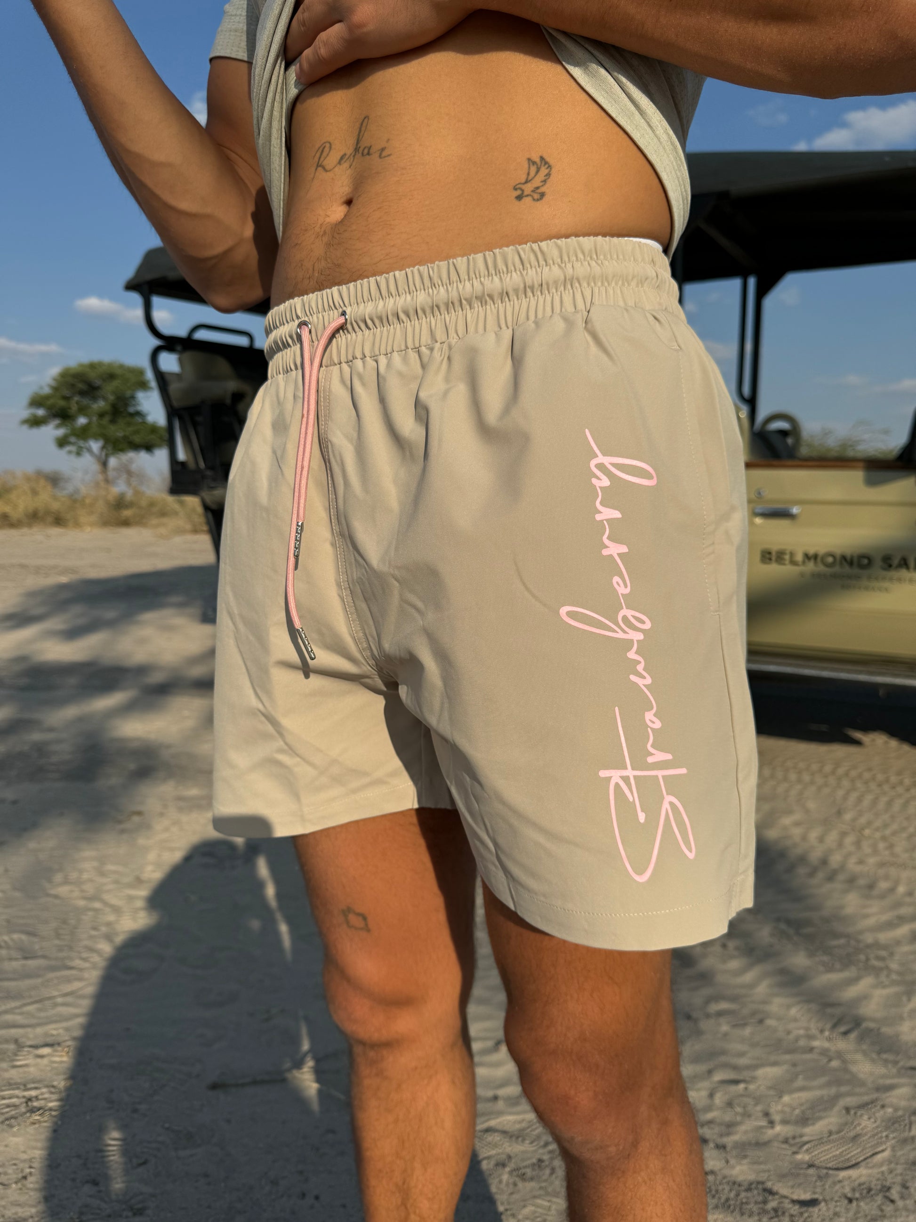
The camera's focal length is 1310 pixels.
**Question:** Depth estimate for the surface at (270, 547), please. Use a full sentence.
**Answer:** The range from the camera to the surface at (270, 547) is 97.0 cm.

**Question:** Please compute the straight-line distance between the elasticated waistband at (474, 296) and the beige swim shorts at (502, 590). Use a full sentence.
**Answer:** The segment joining the elasticated waistband at (474, 296) and the beige swim shorts at (502, 590) has a length of 20.3 cm.

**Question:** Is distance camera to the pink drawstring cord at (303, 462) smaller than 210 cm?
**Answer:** Yes

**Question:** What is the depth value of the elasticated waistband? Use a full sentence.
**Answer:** Relative to the camera, the elasticated waistband sits at a depth of 88.6 cm.

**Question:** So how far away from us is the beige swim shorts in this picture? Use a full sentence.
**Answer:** The range from the camera to the beige swim shorts is 85.2 cm.

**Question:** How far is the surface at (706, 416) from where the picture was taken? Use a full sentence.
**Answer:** By my estimate, the surface at (706, 416) is 88.3 cm from the camera.

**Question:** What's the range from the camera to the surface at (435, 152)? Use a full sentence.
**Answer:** The distance between the lens and the surface at (435, 152) is 93.4 cm.

